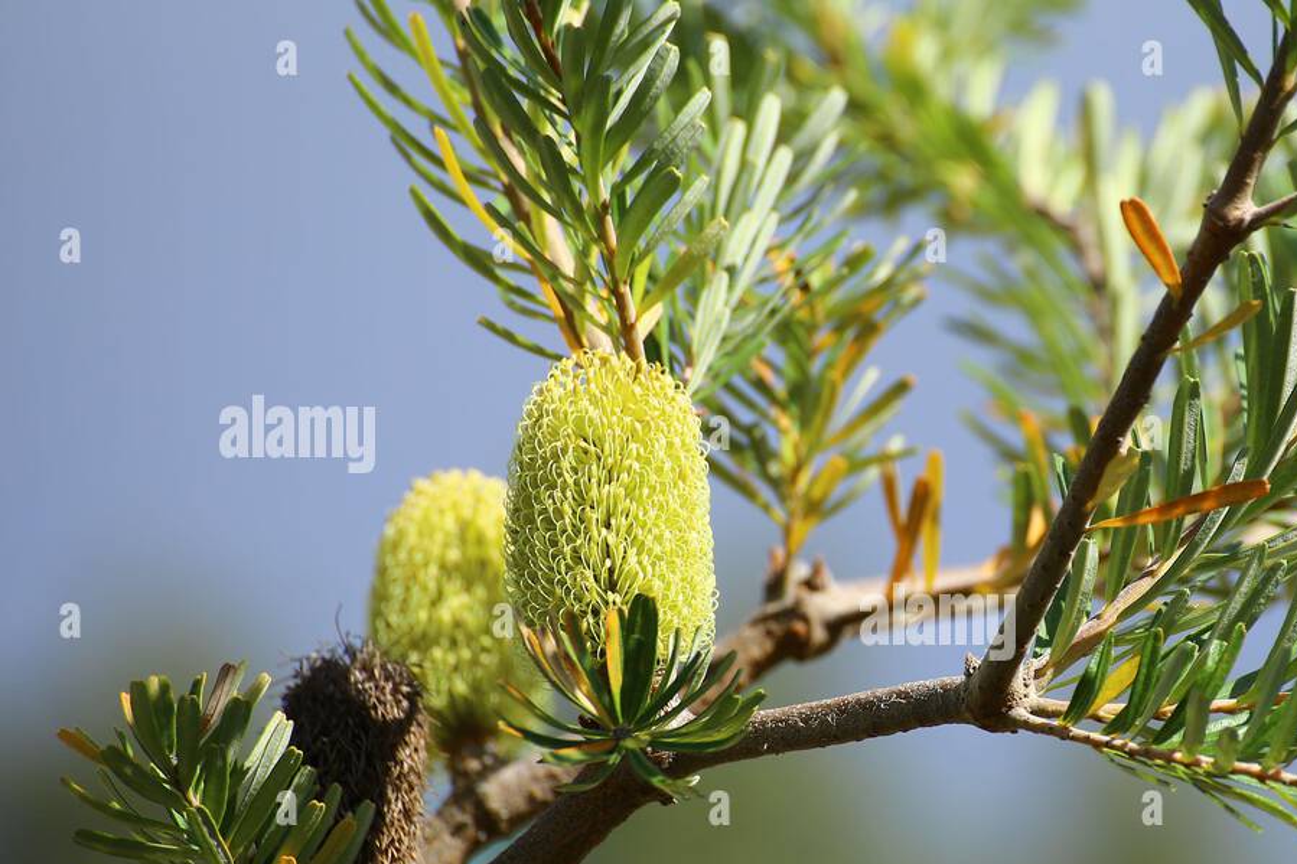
Q: How wide does the hand have to open to take the small green flower cone at column 612, row 499, in m? Round it. Leave out the unit.
A: 0.04
Q: How far back from the lens is the dried black flower cone at column 380, row 769, in m? Round it. Leave out the unit.
A: 0.53
Q: Tell me the actual length of the small green flower cone at column 612, row 499. Measure in m. Round it. Leave out the unit.
A: 0.06
Q: How long would a straight line from the dried black flower cone at column 380, row 769 to the small green flower cone at column 612, row 499 be, in m? Round it. Leave out the unit.
A: 0.09
